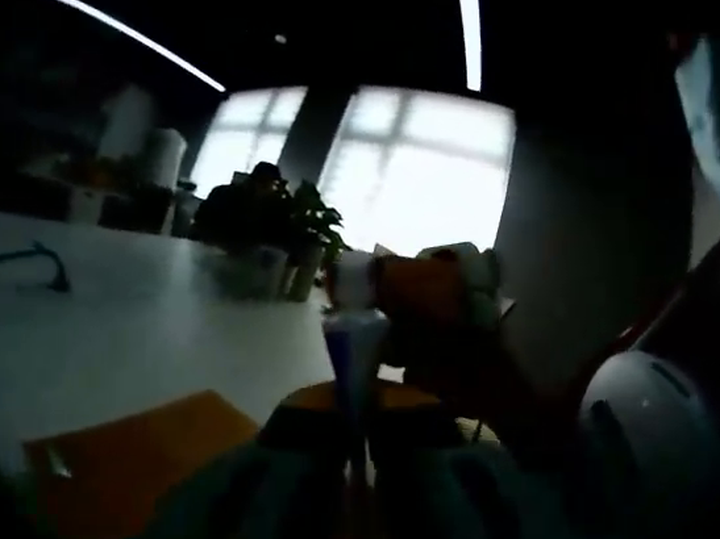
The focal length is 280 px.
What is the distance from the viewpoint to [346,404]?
0.094m

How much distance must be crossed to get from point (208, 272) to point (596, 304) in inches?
105.31

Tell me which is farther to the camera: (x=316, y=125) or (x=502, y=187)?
(x=316, y=125)

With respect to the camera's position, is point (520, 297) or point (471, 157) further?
point (471, 157)

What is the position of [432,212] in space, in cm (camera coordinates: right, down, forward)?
(68.4, -53.8, 251.4)

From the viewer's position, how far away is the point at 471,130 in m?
2.403

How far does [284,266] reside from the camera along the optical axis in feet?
2.548

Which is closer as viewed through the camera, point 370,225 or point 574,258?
point 574,258

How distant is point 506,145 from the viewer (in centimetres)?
227.1

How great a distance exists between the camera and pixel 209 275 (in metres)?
0.733

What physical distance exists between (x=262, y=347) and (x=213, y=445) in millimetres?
274

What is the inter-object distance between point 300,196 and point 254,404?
2.347 ft

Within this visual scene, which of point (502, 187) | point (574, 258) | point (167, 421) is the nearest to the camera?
point (167, 421)

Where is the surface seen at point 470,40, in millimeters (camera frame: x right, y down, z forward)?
(816, -1681, 1383)

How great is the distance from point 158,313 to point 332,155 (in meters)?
2.894

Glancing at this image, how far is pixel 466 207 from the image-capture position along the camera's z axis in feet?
7.871

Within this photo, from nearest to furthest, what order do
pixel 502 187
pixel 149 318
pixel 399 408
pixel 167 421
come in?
pixel 399 408 → pixel 167 421 → pixel 149 318 → pixel 502 187

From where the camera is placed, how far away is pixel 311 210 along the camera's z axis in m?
0.879

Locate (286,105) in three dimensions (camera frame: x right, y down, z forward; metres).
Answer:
(-1.020, -2.242, 3.229)

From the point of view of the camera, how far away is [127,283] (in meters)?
0.419

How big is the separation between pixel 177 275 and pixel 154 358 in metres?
0.417

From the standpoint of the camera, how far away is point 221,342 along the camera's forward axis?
1.289 feet

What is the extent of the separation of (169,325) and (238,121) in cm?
426.5
